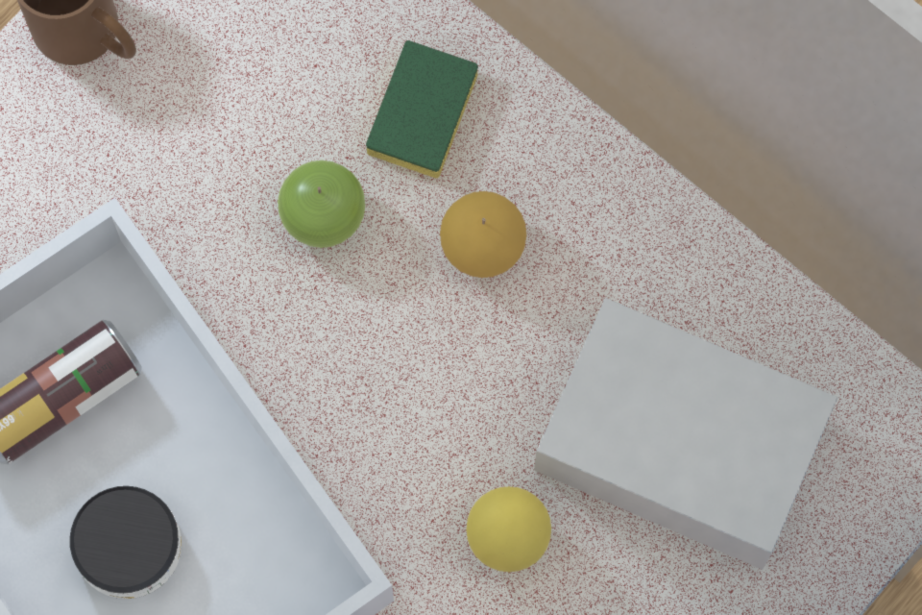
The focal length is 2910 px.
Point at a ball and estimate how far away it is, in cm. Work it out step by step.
Location: (508, 528)
Edges: (509, 486), (509, 571)
Apparent size = 571 - 486 = 85 px
Actual size ≈ 6.5 cm
Distance from the camera = focal length × actual size / apparent size = 2910 × 6.5 / 85 = 222.5 cm
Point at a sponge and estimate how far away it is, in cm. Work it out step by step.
Location: (422, 109)
Edges: (400, 166), (443, 52)
Apparent size = √((443 - 400)² + (166 - 52)²) = 122 px
Actual size ≈ 10.2 cm
Distance from the camera = focal length × actual size / apparent size = 2910 × 10.2 / 122 = 243.3 cm
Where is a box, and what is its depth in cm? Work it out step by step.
Location: (684, 433)
Edges: (567, 383), (801, 483)
Apparent size = √((801 - 567)² + (483 - 383)²) = 254 px
Actual size ≈ 19.6 cm
Distance from the camera = focal length × actual size / apparent size = 2910 × 19.6 / 254 = 224.6 cm
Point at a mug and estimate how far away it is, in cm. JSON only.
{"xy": [76, 30], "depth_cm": 233.1}
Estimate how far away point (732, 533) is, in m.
2.228
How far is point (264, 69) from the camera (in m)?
2.404
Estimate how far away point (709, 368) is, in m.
2.262
